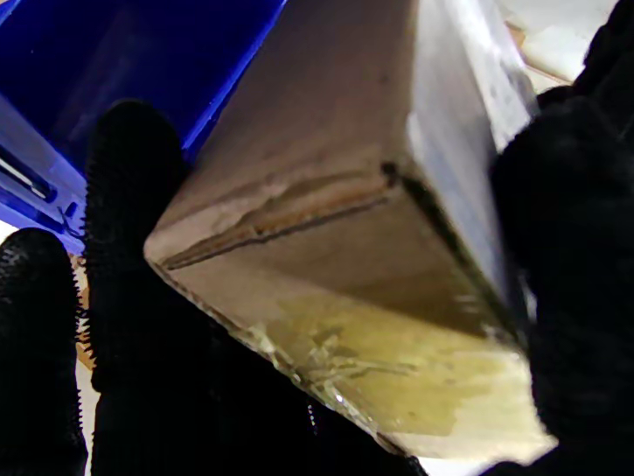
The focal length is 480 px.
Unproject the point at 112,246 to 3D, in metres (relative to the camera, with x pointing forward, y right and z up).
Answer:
(0.088, -0.039, -0.002)

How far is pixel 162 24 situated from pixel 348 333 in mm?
247

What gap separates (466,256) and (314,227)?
2.1 cm

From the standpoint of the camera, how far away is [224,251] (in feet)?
0.250

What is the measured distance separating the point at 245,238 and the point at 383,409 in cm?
5.3

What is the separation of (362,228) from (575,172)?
33 millimetres

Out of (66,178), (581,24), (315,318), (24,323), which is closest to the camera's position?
(315,318)

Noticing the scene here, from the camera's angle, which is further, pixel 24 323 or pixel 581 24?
pixel 581 24

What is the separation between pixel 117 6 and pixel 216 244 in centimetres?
25.1

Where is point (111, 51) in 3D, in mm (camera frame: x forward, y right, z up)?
(259, -117, 106)

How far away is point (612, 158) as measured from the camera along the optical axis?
7.2cm

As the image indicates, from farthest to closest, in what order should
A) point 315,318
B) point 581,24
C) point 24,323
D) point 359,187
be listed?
point 581,24 > point 24,323 > point 315,318 > point 359,187

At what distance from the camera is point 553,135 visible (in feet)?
0.250

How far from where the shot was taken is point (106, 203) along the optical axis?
88mm

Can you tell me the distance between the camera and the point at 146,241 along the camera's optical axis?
0.084 m

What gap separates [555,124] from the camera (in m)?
0.077

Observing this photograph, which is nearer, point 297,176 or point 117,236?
point 297,176

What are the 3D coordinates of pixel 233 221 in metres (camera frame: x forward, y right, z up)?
(0.073, -0.013, 0.003)

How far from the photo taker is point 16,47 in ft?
0.819

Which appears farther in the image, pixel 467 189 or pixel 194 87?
pixel 194 87

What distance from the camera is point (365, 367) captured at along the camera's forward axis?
9.3cm

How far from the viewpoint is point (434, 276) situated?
7.0 centimetres

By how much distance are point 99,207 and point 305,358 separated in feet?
0.163
